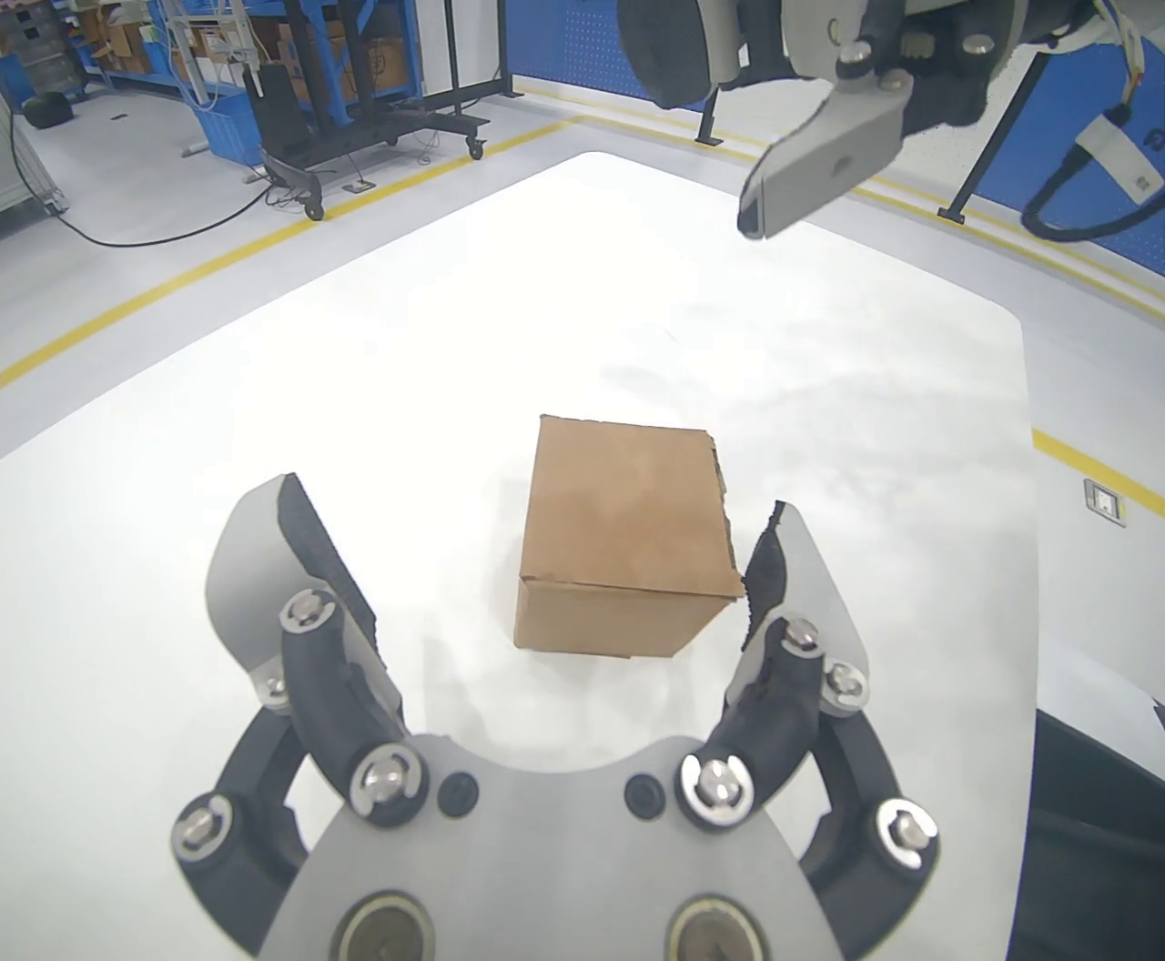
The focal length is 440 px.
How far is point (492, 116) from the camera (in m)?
2.783
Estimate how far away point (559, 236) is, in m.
0.464
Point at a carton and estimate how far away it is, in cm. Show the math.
Position in the image: (628, 538)
Endpoints: (524, 531), (733, 551)
Span in pixels = sqrt((733 - 524)^2 + (551 - 531)^2) = 210 px
True span ≈ 7.8 cm
Distance from the camera = focal length * true span / span in pixels = 440 * 7.8 / 210 = 16.3 cm
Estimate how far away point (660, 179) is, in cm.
58.4
